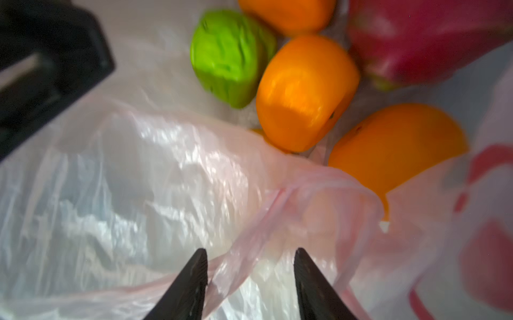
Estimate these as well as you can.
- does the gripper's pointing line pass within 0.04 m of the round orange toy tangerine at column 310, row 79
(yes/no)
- No.
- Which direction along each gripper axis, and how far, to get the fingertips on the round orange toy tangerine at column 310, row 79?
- Right 0.037 m, up 0.078 m, forward 0.050 m.
